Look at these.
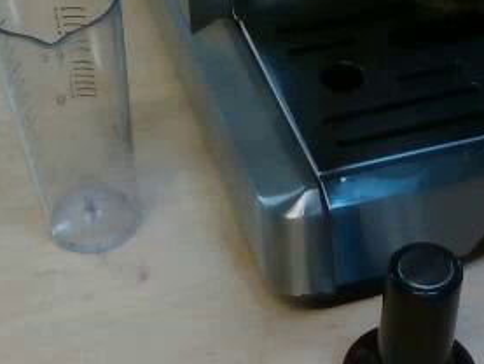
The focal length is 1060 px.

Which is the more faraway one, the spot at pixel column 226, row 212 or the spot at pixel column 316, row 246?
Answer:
the spot at pixel column 226, row 212
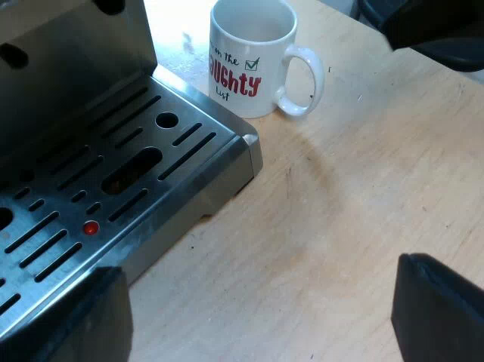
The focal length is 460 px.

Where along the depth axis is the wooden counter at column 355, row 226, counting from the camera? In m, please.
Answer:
0.413 m
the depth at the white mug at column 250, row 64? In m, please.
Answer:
0.415 m
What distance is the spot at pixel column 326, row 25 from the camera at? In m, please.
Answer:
0.588 m
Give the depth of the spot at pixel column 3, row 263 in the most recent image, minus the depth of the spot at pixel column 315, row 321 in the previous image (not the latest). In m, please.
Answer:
-0.116 m
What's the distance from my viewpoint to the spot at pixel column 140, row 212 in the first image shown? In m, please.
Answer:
0.459 m
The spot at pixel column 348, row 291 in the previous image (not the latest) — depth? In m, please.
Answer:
0.426 m
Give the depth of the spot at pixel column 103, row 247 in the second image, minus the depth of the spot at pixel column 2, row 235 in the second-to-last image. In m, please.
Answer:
-0.143 m
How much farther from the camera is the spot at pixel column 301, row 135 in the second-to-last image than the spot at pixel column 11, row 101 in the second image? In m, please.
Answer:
0.092 m
